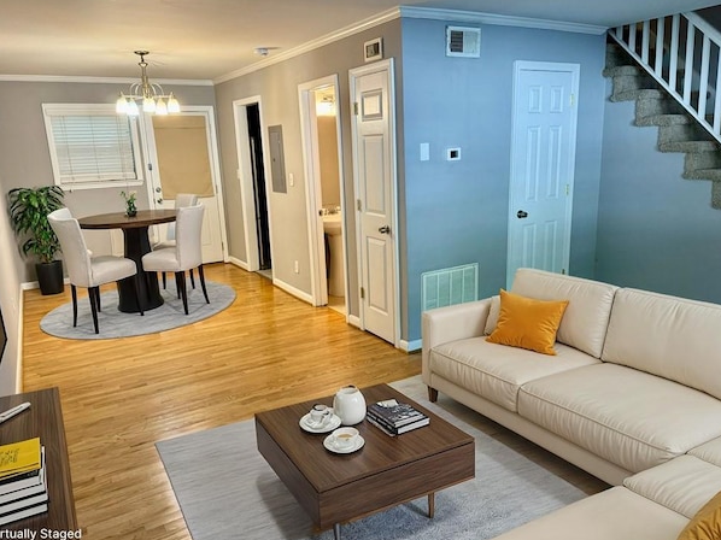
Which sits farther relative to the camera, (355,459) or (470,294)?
(470,294)

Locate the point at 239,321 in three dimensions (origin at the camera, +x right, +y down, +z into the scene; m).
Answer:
(-1.11, 0.47, 5.02)

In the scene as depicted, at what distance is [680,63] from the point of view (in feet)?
16.0

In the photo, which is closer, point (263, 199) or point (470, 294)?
point (470, 294)

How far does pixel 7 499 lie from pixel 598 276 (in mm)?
5018

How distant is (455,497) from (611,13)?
3.70 meters

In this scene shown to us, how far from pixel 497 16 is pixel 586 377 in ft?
9.11

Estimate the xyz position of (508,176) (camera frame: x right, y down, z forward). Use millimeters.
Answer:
(1189, -753, 4413)

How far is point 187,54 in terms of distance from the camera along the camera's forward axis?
493cm

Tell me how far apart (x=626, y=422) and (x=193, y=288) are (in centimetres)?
495

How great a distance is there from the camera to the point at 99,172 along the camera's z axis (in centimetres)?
668

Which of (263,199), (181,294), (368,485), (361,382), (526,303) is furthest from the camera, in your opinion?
(263,199)

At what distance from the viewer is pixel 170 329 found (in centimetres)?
483

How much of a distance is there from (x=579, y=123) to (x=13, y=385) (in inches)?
187

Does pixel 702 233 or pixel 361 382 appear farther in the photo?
pixel 702 233

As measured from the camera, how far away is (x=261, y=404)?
3377 mm

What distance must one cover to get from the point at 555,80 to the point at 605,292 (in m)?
2.40

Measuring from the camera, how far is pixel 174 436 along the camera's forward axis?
9.93ft

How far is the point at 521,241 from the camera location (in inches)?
184

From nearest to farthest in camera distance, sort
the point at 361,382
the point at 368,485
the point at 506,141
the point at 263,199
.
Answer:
the point at 368,485 < the point at 361,382 < the point at 506,141 < the point at 263,199

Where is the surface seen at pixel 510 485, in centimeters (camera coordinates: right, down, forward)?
(68, 97, 247)

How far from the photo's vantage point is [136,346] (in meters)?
4.44

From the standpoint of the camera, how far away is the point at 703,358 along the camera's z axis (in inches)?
91.7
